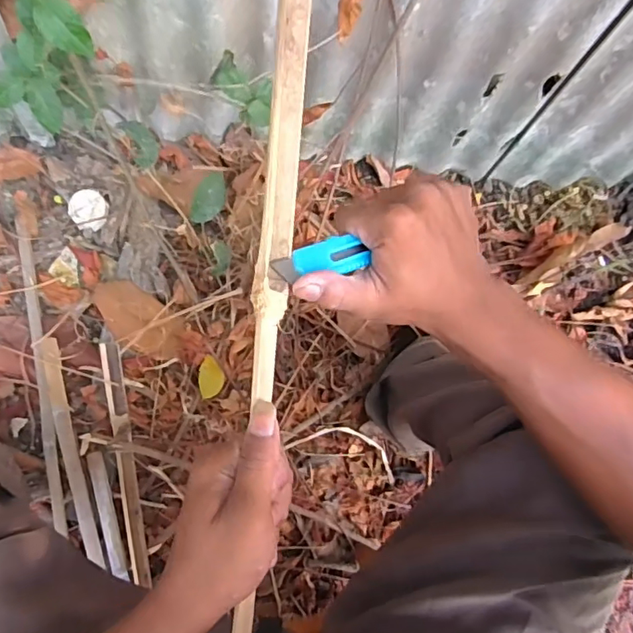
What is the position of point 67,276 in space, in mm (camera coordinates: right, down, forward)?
(-375, -55, 773)

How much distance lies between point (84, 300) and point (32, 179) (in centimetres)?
20.3

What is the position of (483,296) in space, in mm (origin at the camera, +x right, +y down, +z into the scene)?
(102, -8, 351)

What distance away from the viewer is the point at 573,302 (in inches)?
36.65

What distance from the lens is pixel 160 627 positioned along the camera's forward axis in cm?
25.1

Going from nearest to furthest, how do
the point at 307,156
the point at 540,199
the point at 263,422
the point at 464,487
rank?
1. the point at 263,422
2. the point at 464,487
3. the point at 307,156
4. the point at 540,199

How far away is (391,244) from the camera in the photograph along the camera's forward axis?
0.32 m

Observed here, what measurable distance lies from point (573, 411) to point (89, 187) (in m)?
0.74

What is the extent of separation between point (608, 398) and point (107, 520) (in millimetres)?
606

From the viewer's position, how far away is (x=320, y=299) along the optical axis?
31.0 cm

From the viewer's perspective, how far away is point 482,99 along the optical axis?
81.7 cm

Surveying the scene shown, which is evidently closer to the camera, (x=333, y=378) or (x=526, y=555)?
(x=526, y=555)

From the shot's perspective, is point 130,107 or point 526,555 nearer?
point 526,555

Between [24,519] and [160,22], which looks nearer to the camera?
[24,519]

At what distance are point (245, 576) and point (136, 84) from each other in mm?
680

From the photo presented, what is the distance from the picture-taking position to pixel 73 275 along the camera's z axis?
0.78 metres

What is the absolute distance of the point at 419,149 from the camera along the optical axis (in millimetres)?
929

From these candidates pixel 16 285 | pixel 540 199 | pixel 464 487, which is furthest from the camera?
pixel 540 199

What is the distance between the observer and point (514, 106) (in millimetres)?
838

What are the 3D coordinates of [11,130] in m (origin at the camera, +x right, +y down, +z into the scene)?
(-0.453, -0.266, 0.787)

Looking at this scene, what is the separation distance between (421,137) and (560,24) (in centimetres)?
22.9

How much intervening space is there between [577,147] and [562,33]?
0.750ft

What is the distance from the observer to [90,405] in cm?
71.3
